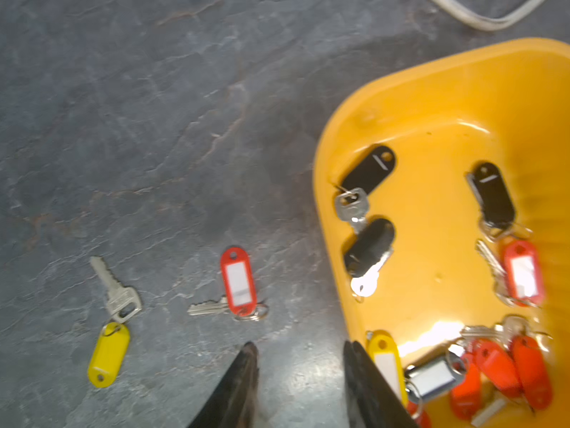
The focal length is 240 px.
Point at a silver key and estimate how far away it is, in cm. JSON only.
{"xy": [123, 296], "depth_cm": 18.5}
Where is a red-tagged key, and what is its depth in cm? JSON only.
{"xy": [527, 354], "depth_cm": 18.0}
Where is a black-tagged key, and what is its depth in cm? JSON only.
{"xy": [372, 244], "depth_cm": 17.9}
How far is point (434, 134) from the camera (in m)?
0.19
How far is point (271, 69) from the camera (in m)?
0.19
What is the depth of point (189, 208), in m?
0.19
